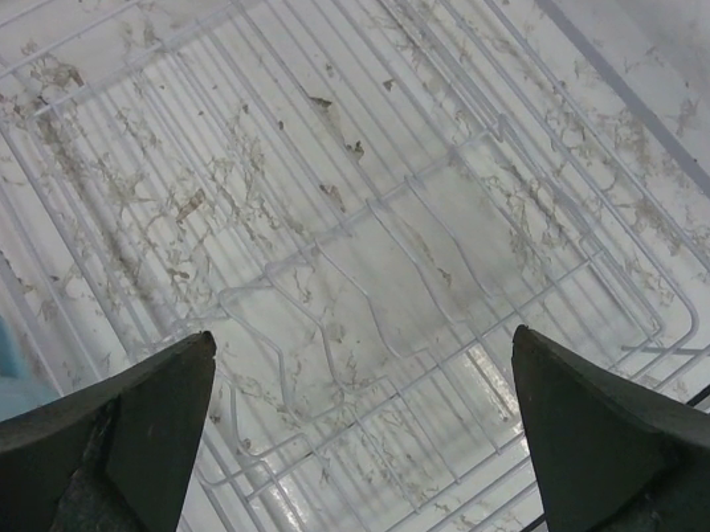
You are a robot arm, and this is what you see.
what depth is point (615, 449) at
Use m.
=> 0.085 m
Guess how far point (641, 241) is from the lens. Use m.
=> 0.354 m
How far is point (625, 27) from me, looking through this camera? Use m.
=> 0.397 m
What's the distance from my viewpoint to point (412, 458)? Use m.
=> 0.322 m
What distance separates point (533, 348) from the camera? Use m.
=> 0.129 m
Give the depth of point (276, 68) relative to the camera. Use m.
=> 0.391 m
